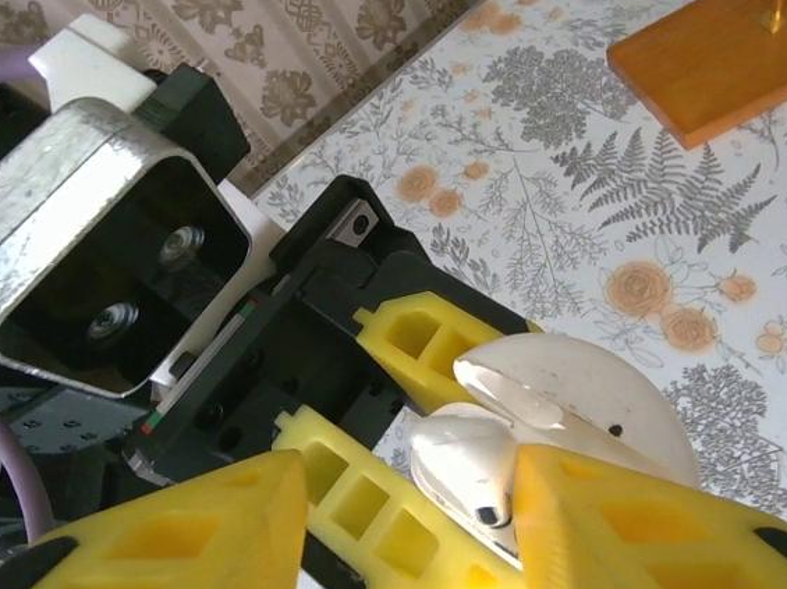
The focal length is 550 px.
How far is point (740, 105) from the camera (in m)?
0.38
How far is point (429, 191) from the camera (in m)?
0.48
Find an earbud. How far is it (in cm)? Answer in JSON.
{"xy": [468, 451], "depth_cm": 9.5}
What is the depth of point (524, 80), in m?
0.50
